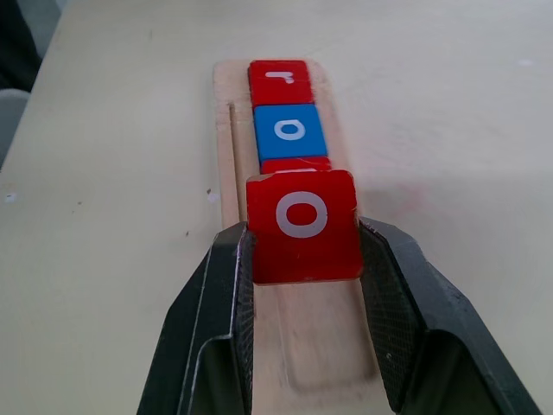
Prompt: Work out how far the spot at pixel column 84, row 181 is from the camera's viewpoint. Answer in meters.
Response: approx. 0.152 meters

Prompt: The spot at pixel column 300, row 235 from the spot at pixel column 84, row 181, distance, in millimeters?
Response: approx. 111 millimeters

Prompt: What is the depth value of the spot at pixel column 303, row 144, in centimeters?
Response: approx. 15.7 centimeters

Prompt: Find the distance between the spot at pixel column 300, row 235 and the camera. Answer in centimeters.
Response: approx. 9.5 centimeters

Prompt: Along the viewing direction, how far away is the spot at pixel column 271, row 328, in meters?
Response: approx. 0.122 meters

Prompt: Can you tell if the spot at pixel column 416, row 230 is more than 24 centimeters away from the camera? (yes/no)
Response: no

